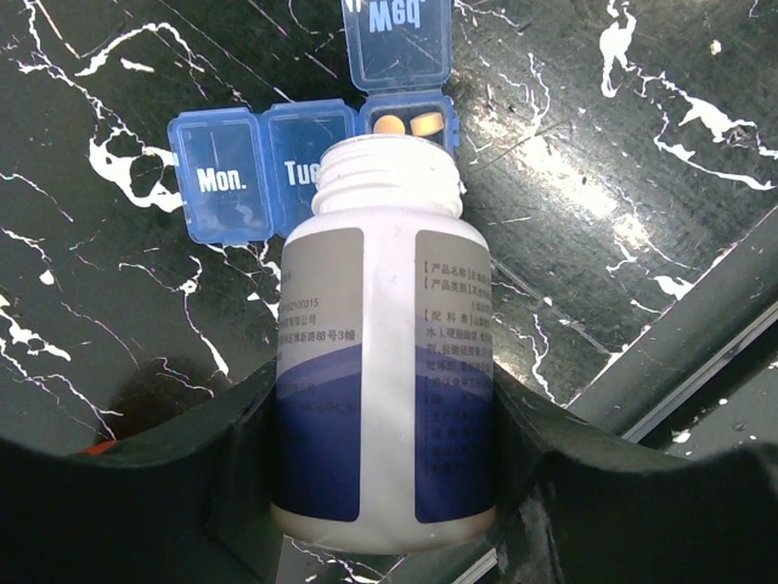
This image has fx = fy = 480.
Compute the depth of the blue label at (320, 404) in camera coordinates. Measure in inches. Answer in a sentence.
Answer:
The blue label at (320, 404) is at a depth of 3.6 in.
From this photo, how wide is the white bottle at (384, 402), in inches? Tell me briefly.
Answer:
For the white bottle at (384, 402), the width is 1.8 in.
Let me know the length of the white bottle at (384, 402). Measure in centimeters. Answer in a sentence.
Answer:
Measured end to end, the white bottle at (384, 402) is approximately 8.4 cm.
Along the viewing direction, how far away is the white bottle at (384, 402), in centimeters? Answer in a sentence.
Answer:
Along the camera's viewing axis, the white bottle at (384, 402) is 8.8 cm out.
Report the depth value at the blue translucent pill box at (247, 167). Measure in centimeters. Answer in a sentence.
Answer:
Seen from the camera, the blue translucent pill box at (247, 167) lies at a depth of 14.2 cm.
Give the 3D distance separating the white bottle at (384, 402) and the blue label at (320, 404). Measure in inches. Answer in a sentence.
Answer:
The distance of the white bottle at (384, 402) from the blue label at (320, 404) is about 0.5 in.
